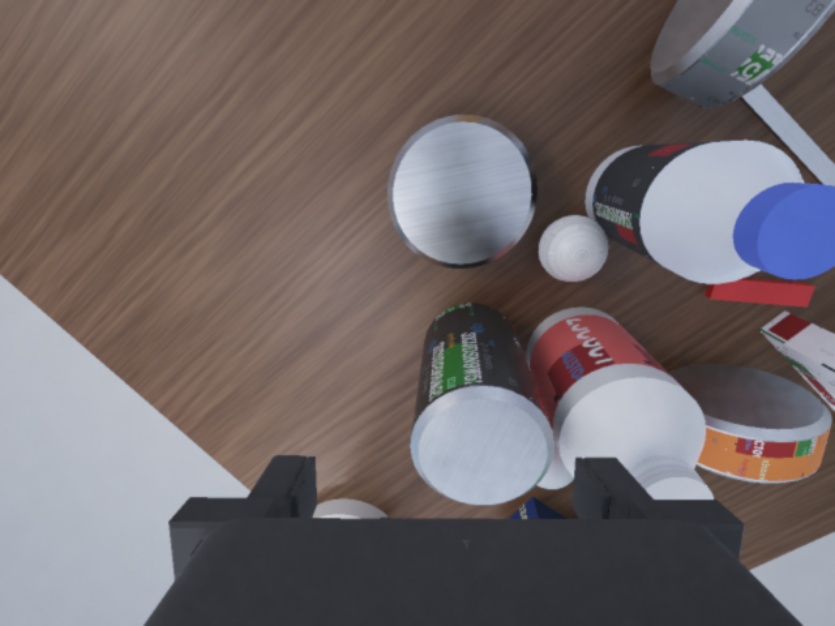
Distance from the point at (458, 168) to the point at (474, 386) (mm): 121
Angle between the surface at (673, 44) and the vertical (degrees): 0
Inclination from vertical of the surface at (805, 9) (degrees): 74
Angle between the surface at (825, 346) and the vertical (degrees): 0
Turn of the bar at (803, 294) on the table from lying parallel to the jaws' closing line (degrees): 4
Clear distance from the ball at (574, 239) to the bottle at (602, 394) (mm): 26
